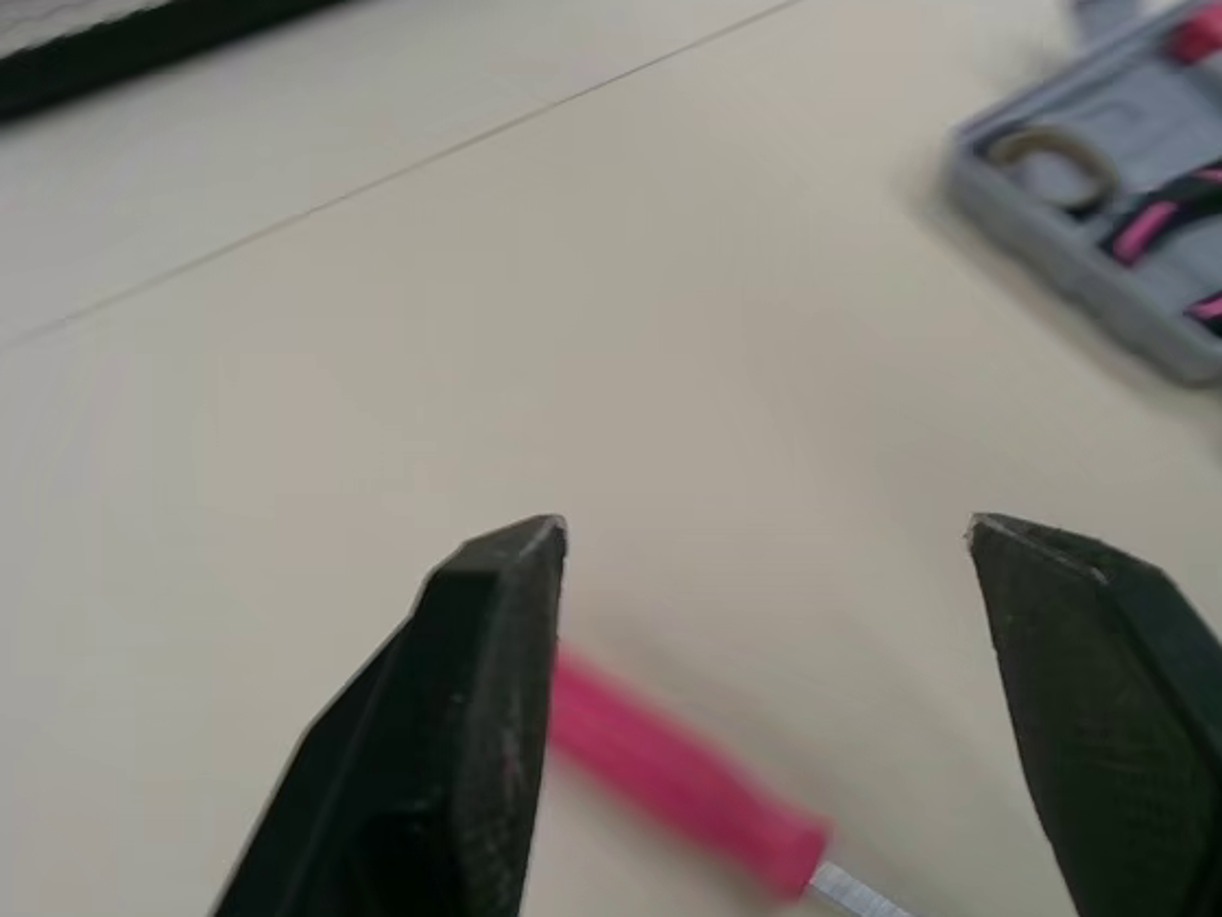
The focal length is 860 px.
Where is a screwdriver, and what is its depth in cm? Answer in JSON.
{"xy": [603, 730], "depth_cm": 19.3}
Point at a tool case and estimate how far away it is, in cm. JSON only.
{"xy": [1161, 118], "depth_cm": 31.4}
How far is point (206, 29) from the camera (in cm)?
31.5
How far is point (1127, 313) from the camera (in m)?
0.27
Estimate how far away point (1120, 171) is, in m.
0.29
